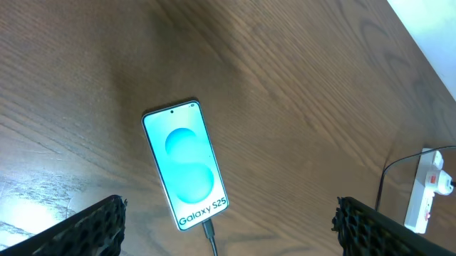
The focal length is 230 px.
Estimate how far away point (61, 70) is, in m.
0.220
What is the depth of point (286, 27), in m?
0.357
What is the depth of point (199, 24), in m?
0.288
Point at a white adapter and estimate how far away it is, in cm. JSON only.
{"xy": [432, 180], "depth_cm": 53.1}
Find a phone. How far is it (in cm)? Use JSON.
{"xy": [174, 126], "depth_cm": 26.8}
